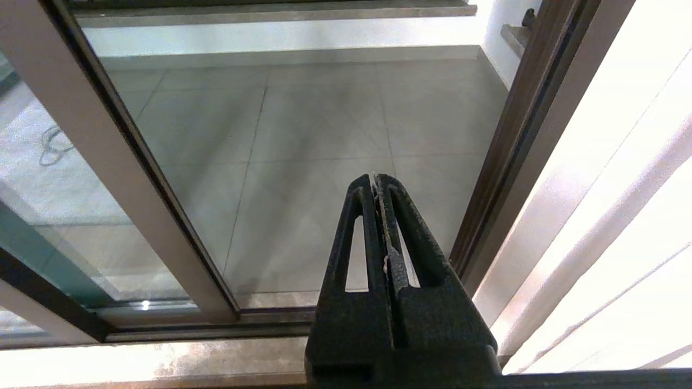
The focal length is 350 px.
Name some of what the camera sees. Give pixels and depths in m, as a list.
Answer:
- door track (274, 323): 1.012 m

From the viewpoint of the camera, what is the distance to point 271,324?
1012mm

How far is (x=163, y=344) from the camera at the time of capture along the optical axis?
102.0 cm

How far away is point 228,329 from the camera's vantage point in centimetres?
102.6

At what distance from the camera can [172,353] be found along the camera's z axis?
1001mm

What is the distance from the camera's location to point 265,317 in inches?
39.77

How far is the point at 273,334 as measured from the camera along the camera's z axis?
1.012 m

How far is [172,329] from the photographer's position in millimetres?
1034

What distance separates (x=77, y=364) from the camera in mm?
997
